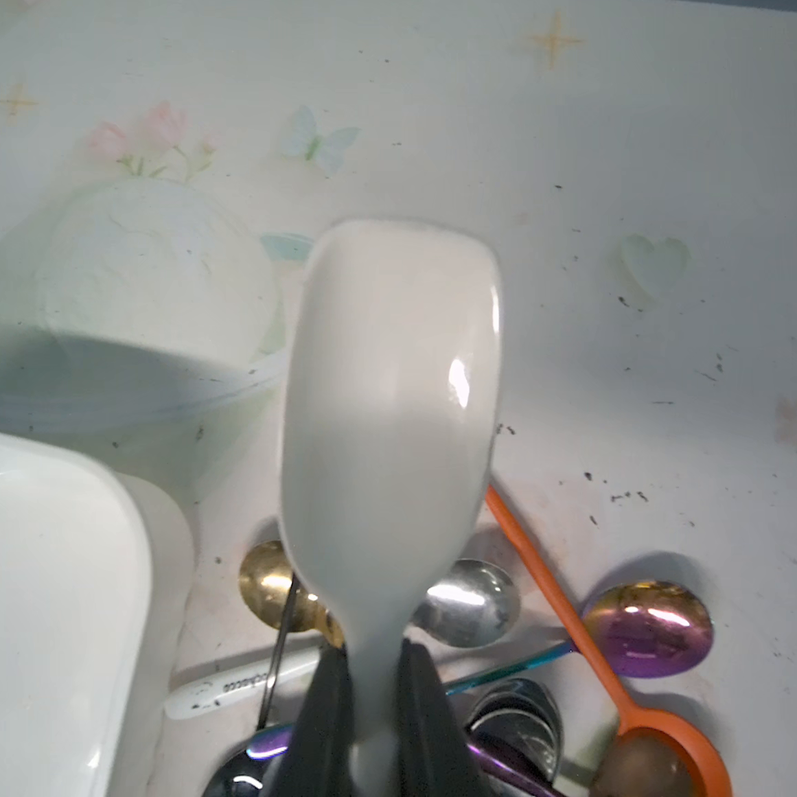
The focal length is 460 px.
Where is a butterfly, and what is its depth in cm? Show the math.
Pixel: (305, 143)
Edges: (289, 125), (343, 153)
Apparent size = √((343 − 289)² + (153 − 125)²) = 61 px
Actual size ≈ 3.8 cm
Distance = focal length × actual size ÷ apparent size = 460 × 3.8 ÷ 61 = 28.7 cm
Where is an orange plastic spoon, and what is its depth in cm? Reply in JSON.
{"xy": [666, 726], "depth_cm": 20.3}
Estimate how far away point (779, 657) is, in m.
0.213
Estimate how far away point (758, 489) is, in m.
0.227
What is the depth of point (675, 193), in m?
0.256
